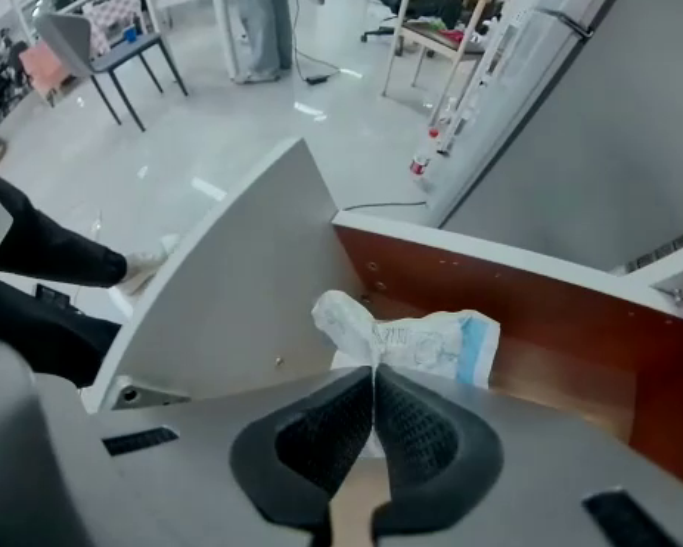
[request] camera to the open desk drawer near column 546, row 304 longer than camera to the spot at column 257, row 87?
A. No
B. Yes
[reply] A.
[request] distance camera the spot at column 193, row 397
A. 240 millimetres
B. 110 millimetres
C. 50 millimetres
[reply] B.
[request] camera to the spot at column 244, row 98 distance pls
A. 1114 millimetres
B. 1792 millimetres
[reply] A.
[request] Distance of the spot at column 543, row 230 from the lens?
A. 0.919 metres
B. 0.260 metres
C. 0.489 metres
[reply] C.
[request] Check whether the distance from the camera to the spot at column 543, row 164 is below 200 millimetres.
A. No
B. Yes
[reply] A.
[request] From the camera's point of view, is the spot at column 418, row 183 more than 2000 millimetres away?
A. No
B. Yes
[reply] A.
